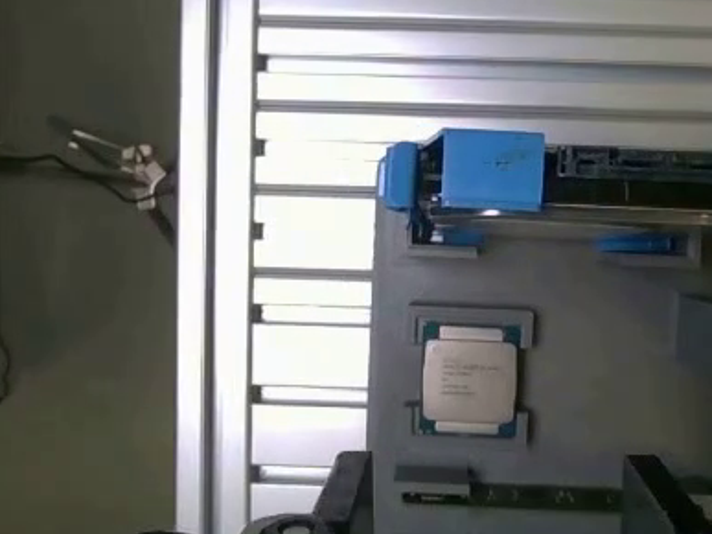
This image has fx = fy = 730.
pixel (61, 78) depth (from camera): 1199 millimetres
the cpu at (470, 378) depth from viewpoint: 325 millimetres
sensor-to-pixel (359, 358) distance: 352 millimetres
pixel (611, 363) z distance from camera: 329 millimetres
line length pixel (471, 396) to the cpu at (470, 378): 8 millimetres
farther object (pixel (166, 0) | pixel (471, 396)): Pixel (166, 0)
